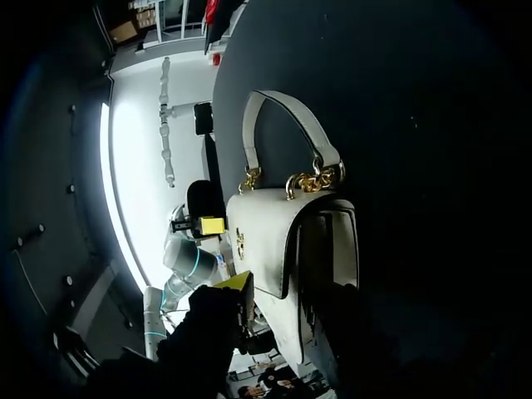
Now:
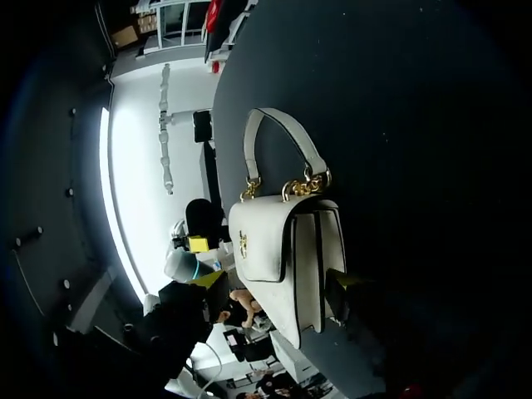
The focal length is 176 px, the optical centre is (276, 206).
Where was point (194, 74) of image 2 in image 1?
[195, 67]
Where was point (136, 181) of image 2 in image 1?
[137, 175]
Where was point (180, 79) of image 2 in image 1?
[181, 72]
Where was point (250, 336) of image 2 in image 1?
[253, 328]
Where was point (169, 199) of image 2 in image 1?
[171, 192]
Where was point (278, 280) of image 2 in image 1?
[279, 295]
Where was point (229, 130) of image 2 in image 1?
[229, 119]
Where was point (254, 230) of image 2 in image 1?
[253, 232]
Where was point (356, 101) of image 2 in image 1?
[375, 76]
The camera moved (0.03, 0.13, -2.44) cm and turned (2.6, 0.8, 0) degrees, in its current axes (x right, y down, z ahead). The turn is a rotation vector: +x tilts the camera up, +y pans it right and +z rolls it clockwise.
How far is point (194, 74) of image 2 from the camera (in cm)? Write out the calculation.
Match in image 1: (195, 67)
Lens distortion: too large to triangulate
Depth by eye ≈ 235.9 cm
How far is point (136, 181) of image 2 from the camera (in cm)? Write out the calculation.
Match in image 1: (137, 175)
Lens distortion: too large to triangulate
Depth by eye ≈ 217.7 cm
